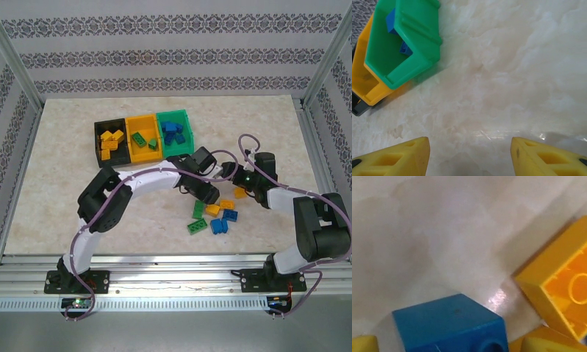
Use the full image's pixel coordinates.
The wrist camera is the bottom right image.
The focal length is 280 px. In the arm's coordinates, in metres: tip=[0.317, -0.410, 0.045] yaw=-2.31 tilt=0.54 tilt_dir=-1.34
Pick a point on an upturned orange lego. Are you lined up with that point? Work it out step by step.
Upturned orange lego: at (581, 275)
Where the gripper would land: (450, 349)
Gap right in the picture: about 0.059 m
Gap up in the picture: about 0.023 m
Picture right, in the arm's axes = (cos(yaw), sin(yaw)) = (cos(-2.31), sin(-2.31)) = (-0.674, -0.739)
Picture up, in the arm's axes = (-sin(yaw), cos(yaw)) = (0.739, -0.674)
Move = gap right * picture right + gap up * picture up = 0.059 * (-0.674, -0.739) + 0.023 * (0.739, -0.674) = (-0.023, -0.059) m
New position = tip + move = (0.317, -0.410) + (-0.023, -0.059) = (0.294, -0.469) m
Distance to move = sqrt((-0.023)^2 + (-0.059)^2) = 0.063 m
Lined up (within 0.02 m)? 0.063 >= 0.02, so no
